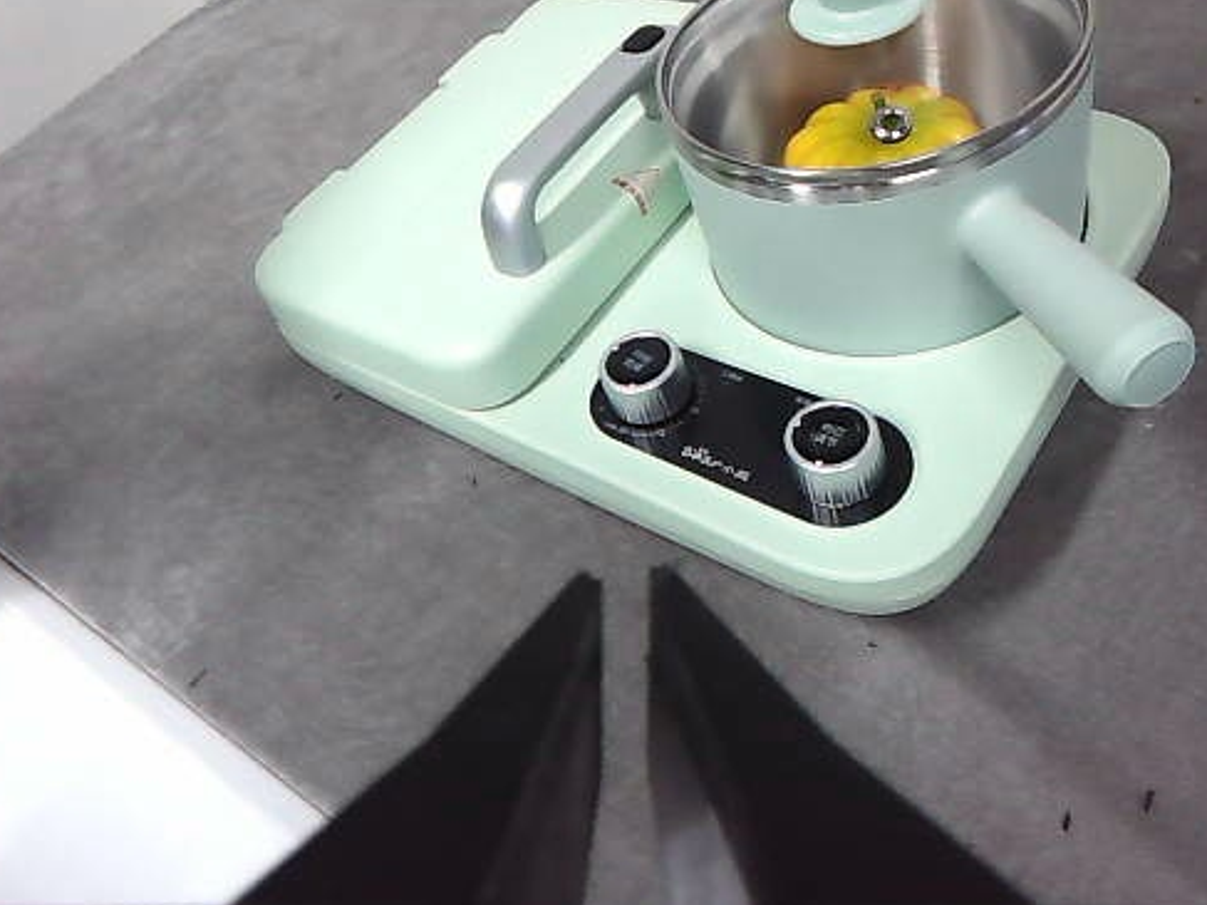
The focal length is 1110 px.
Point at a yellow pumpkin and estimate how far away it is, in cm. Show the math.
Pixel: (833, 140)
Endpoints: (790, 140), (971, 110)
Size in the image = √((971 − 790)² + (140 − 110)²) = 183 px
Real size ≈ 6.9 cm
Distance from the camera = focal length × real size / size in the image = 1110 × 6.9 / 183 = 41.9 cm
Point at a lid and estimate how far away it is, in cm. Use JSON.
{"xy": [987, 23], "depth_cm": 42.5}
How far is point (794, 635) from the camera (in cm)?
41.9
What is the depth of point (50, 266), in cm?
74.2
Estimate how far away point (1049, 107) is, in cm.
37.0
